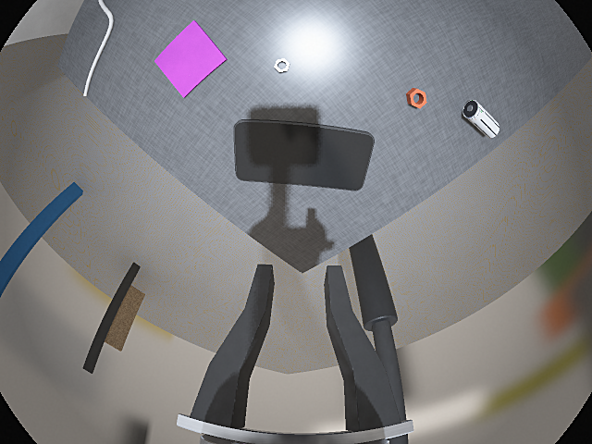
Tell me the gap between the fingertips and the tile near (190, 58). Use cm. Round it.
23cm
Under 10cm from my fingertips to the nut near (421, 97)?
no
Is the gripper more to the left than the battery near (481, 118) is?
yes
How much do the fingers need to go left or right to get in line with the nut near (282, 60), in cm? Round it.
left: 2cm
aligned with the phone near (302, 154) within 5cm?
yes
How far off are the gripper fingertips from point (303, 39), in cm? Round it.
21cm
